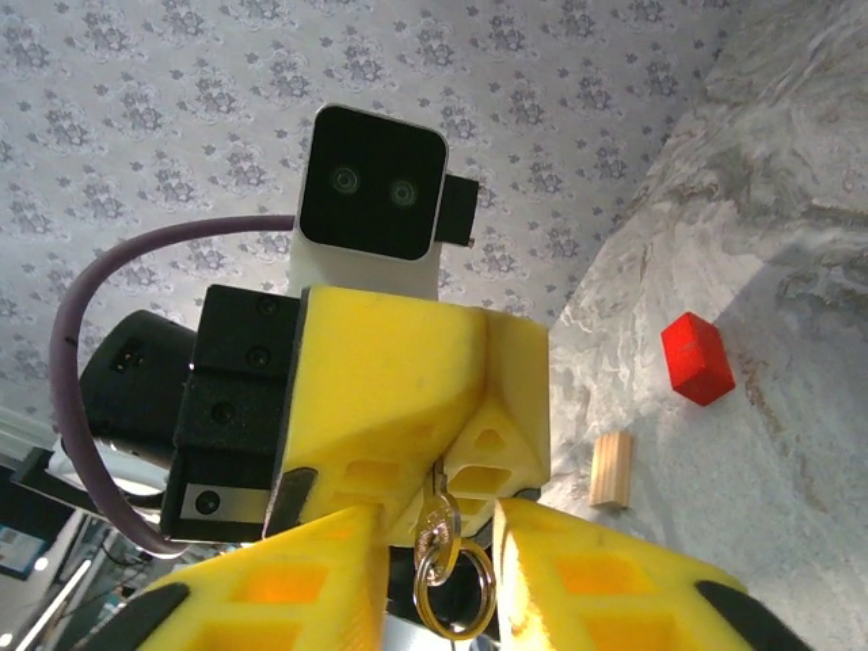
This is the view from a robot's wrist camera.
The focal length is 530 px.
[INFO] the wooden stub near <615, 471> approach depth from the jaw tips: 9.7 inches
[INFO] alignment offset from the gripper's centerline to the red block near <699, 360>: right 6.9 inches, down 4.1 inches
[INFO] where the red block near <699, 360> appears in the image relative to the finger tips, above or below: above
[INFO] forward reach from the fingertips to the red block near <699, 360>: 9.5 inches
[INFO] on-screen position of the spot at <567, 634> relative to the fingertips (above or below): below
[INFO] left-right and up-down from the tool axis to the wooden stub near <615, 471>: right 5.3 inches, down 8.1 inches
